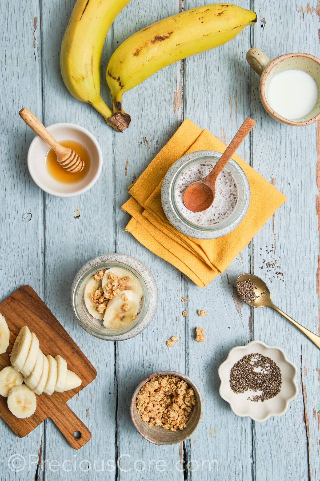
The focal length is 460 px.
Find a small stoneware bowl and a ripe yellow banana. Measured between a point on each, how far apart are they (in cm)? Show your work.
Small stoneware bowl: pixel (243, 399), depth ≈ 49.6 cm
Ripe yellow banana: pixel (171, 45), depth ≈ 46.4 cm
Difference in the image plane ≈ 37.8 cm
Depth difference = 49.6 − 46.4 = 3.2 cm
Total distance = √(difference in the image plane² + depth difference²) = √(37.8² + 3.2²) = 37.9 cm
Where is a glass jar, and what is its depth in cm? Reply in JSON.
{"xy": [174, 189], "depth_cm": 45.0}
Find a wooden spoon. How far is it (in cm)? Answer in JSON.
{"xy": [207, 184], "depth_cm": 44.5}
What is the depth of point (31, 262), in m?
0.506
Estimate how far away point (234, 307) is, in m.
0.506
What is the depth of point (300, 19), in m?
0.511
